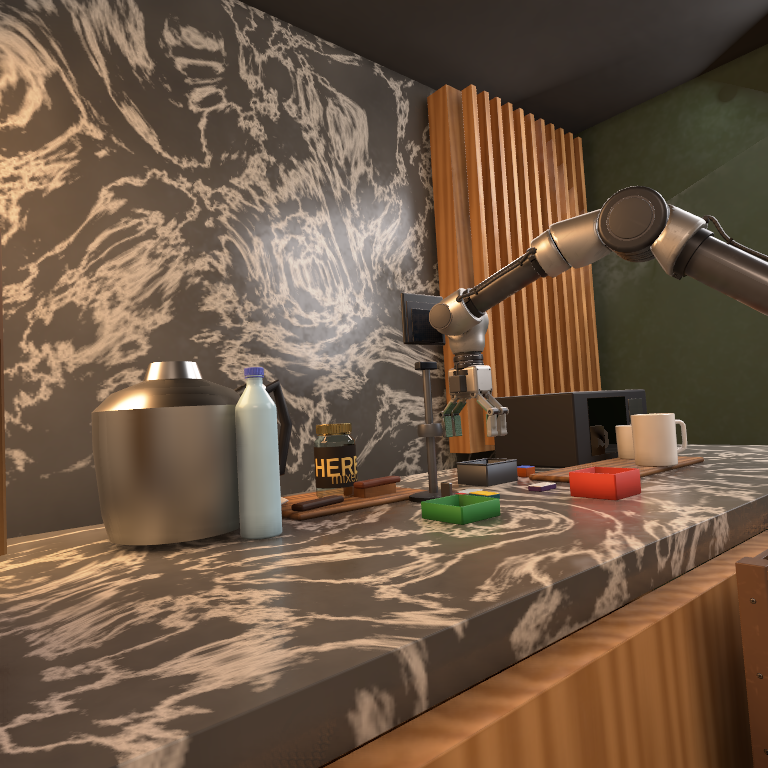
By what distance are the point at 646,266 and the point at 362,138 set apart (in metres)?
1.55

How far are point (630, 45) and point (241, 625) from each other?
8.902 feet

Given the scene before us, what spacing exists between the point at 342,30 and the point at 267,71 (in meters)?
0.37

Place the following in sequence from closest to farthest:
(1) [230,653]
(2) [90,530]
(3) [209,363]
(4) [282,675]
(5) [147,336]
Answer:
(4) [282,675] < (1) [230,653] < (2) [90,530] < (5) [147,336] < (3) [209,363]

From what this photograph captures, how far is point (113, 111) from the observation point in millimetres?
1659

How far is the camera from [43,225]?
4.986ft

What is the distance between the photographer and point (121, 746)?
1.102 ft

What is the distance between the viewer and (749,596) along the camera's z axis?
59.2cm

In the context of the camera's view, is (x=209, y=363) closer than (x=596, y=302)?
Yes

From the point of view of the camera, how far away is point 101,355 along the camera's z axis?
5.206 ft

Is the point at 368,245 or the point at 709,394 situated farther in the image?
the point at 709,394

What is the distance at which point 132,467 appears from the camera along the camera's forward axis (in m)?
0.85

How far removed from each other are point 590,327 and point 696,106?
111.5 centimetres

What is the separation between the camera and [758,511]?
0.99 meters

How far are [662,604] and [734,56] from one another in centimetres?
274.9

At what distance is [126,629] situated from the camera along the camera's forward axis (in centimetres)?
53.0

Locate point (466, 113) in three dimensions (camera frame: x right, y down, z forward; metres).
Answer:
(0.358, -1.175, 2.410)

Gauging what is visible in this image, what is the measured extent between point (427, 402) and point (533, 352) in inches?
58.53

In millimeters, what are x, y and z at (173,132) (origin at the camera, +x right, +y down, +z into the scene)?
(-672, -803, 1770)

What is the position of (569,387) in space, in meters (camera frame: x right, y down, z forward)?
(0.901, 0.017, 2.695)

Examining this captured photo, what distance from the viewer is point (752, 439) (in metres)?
2.44

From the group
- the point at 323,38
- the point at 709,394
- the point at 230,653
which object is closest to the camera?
the point at 230,653

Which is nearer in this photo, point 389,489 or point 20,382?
point 389,489
